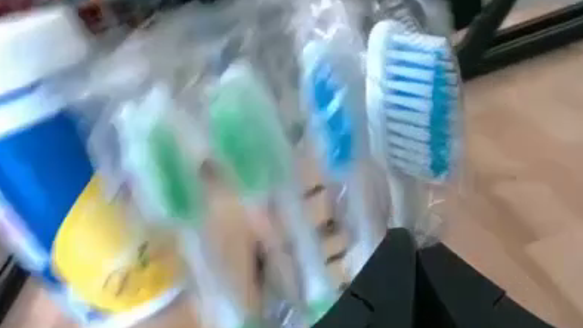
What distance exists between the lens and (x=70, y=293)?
0.347 meters

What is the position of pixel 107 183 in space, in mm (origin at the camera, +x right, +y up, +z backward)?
(-116, -13, -328)

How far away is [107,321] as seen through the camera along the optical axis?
1.176ft

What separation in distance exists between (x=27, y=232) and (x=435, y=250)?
30.5 centimetres

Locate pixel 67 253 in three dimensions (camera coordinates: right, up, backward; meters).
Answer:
(-0.141, -0.057, -0.330)

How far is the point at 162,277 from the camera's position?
359 mm

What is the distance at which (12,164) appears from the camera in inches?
12.22

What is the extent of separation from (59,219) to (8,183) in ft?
0.115

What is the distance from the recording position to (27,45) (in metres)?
0.298

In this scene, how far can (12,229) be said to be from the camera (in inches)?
12.92

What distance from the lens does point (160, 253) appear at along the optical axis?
0.354 meters

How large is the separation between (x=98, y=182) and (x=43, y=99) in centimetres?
5.8

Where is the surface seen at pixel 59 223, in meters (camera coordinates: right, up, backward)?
(-0.144, -0.038, -0.327)

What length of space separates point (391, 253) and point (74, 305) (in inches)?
12.65

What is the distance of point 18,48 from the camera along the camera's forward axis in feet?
0.973

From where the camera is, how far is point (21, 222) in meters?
0.324
